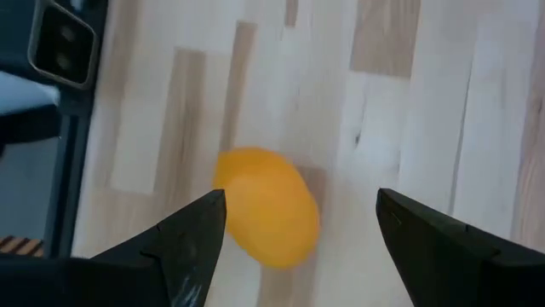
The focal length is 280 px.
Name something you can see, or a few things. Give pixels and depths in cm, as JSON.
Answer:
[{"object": "orange round fruit", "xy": [268, 205], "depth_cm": 15.7}]

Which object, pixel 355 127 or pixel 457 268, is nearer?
pixel 457 268

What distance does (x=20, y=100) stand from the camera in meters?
0.197

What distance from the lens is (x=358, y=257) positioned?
7.87 inches

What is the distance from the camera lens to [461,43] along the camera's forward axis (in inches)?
8.03

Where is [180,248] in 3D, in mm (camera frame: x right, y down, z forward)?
(-24, 23, 68)

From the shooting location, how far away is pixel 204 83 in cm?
20.5

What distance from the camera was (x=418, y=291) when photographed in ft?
0.265

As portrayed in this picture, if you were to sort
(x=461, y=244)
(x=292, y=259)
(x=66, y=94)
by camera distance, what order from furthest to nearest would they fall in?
(x=66, y=94)
(x=292, y=259)
(x=461, y=244)

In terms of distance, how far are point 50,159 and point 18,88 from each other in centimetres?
5.3

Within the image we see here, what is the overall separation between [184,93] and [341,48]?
12.2 centimetres

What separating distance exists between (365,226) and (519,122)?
137 millimetres

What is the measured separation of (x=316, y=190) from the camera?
0.202m

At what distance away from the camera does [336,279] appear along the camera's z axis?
0.200 meters

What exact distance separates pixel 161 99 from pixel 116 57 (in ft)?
0.155

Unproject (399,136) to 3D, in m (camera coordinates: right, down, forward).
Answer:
(0.091, -0.014, 0.202)

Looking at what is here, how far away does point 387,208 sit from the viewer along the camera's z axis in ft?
0.317

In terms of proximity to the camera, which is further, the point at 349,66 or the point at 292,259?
the point at 349,66
